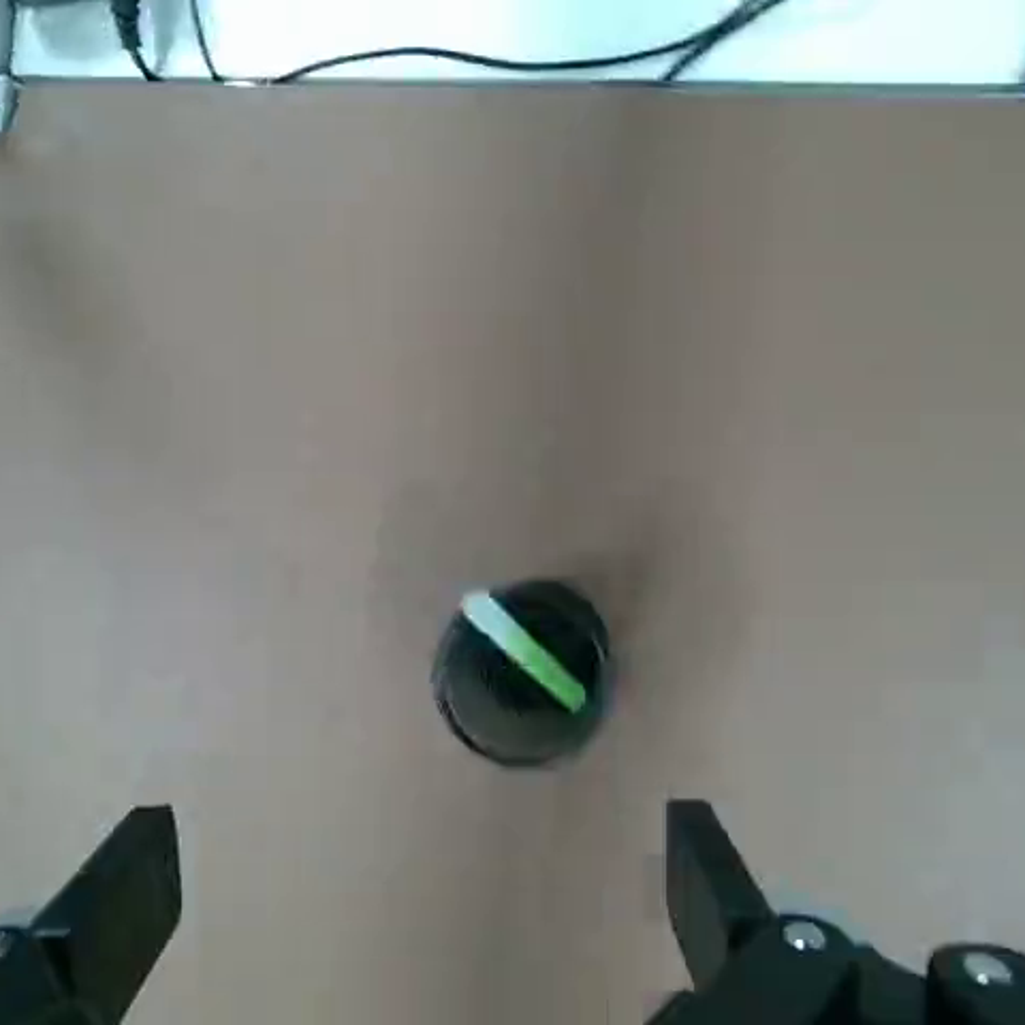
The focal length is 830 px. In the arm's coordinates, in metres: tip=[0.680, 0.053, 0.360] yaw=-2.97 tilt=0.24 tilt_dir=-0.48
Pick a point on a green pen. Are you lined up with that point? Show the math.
Green pen: pixel (526, 650)
Where the gripper would land: (568, 626)
Offset right in the picture ≈ -0.018 m
Offset up in the picture ≈ -0.008 m
Picture right, in the arm's axes = (cos(yaw), sin(yaw)) = (cos(-2.97), sin(-2.97)) = (-0.985, -0.171)
Picture up, in the arm's axes = (-sin(yaw), cos(yaw)) = (0.171, -0.985)
Move = offset right * picture right + offset up * picture up = -0.018 * (-0.985, -0.171) + (-0.008) * (0.171, -0.985) = (0.016, 0.011) m
Goal = tip + move = (0.680, 0.053) + (0.016, 0.011) = (0.696, 0.064) m
Length of the move = sqrt(0.016^2 + 0.011^2) = 0.019 m
Lined up (within 0.02 m)? 0.019 < 0.02, so yes
